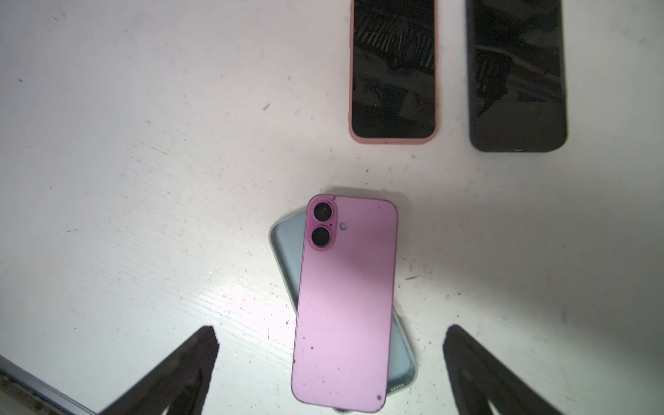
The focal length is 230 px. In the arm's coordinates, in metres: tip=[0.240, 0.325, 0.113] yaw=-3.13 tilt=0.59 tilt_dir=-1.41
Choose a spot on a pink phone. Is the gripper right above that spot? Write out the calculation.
Pink phone: at (349, 254)
Where the gripper would land: (339, 288)
Gap right in the image ≈ 0.007 m
Gap up in the image ≈ 0.024 m
Image right, in the arm's axes = (cos(yaw), sin(yaw)) = (cos(-3.13), sin(-3.13)) = (-1.000, -0.012)
Image up, in the arm's axes = (-sin(yaw), cos(yaw)) = (0.012, -1.000)
Move = gap right × image right + gap up × image up = 0.007 × (-1.000, -0.012) + 0.024 × (0.012, -1.000) = (-0.007, -0.024) m
New position = tip + move = (0.240, 0.325) + (-0.007, -0.024) = (0.233, 0.301) m
Distance to move = √((-0.007)² + (-0.024)²) = 0.025 m
Lined up (within 0.02 m)? 0.025 ≥ 0.02, so no
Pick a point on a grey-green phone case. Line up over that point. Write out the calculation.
Grey-green phone case: at (287, 232)
Where the gripper would land: (339, 288)
Gap right in the image ≈ -0.046 m
Gap up in the image ≈ 0.040 m
Image right, in the arm's axes = (cos(yaw), sin(yaw)) = (cos(-3.13), sin(-3.13)) = (-1.000, -0.012)
Image up, in the arm's axes = (-sin(yaw), cos(yaw)) = (0.012, -1.000)
Move = gap right × image right + gap up × image up = -0.046 × (-1.000, -0.012) + 0.040 × (0.012, -1.000) = (0.046, -0.039) m
New position = tip + move = (0.240, 0.325) + (0.046, -0.039) = (0.286, 0.286) m
Distance to move = √(0.046² + (-0.039)²) = 0.060 m
Lined up already (within 0.02 m)? 0.060 ≥ 0.02, so no
